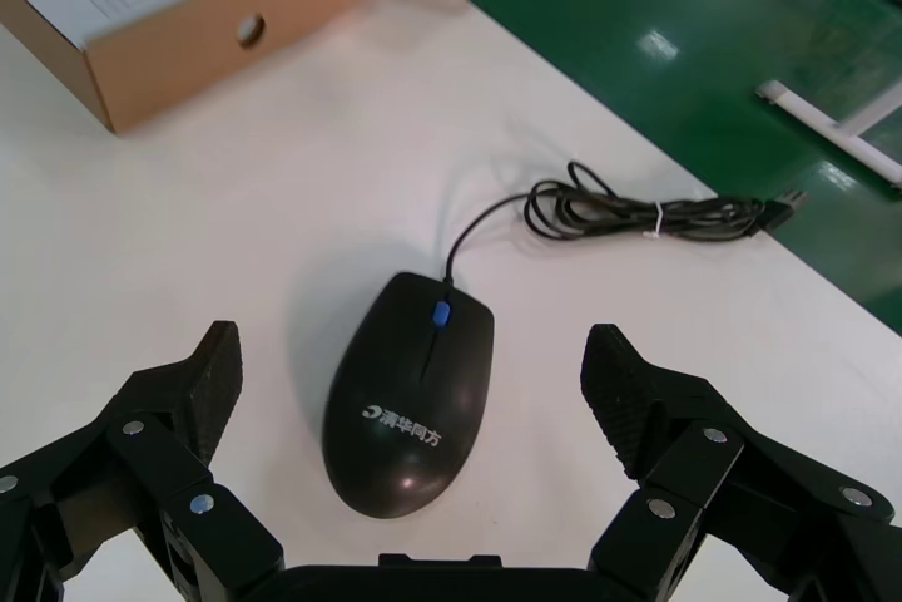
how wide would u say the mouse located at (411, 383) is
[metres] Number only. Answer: 0.058
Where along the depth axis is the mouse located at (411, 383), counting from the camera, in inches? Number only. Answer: 7.9
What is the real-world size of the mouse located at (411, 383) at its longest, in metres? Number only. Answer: 0.098
